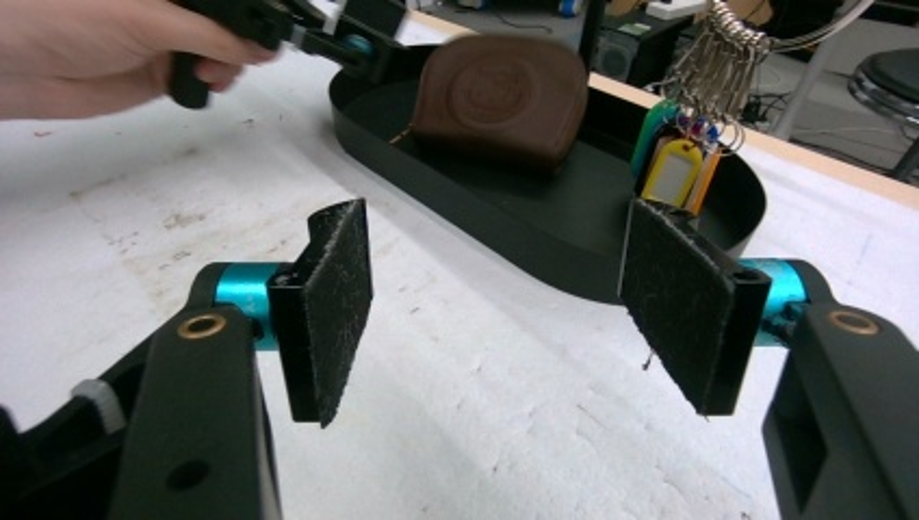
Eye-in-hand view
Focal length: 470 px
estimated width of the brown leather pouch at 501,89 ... 11 centimetres
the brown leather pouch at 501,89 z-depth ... 30 centimetres
